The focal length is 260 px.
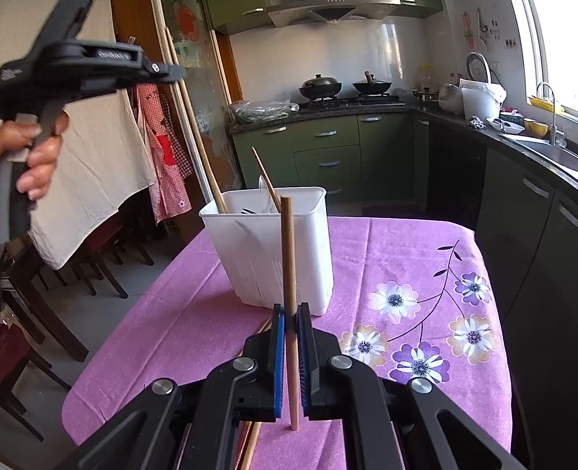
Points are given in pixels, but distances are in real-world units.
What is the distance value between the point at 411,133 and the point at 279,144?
94.4 centimetres

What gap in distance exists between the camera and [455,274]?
0.337 meters

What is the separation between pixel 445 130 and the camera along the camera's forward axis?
1088 millimetres

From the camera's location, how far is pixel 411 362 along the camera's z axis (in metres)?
0.243

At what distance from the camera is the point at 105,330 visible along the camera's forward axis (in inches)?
52.52

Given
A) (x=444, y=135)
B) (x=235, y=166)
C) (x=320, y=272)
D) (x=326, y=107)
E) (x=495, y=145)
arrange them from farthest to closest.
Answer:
(x=235, y=166) → (x=326, y=107) → (x=444, y=135) → (x=495, y=145) → (x=320, y=272)

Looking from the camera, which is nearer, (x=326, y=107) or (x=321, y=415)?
(x=321, y=415)

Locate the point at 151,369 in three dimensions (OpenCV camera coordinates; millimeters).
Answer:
(-196, 188, 292)

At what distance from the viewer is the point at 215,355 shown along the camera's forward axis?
0.305 meters

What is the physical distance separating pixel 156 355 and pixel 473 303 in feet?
1.512

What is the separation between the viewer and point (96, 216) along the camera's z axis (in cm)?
89.0

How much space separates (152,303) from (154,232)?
6.752 ft

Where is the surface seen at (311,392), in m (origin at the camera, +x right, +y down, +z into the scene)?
(0.007, 0.048, 0.068)

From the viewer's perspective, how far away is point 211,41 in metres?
1.469

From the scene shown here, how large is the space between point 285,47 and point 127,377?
234.4cm

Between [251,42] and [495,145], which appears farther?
[251,42]

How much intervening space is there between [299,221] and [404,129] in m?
1.712

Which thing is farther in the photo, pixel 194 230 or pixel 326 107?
pixel 326 107

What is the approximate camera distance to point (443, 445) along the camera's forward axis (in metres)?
0.038

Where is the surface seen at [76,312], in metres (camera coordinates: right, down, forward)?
(-1.766, 0.610, 1.536)

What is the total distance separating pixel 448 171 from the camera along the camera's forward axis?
45.86 inches

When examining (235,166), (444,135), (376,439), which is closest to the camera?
(376,439)

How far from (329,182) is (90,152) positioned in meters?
1.555
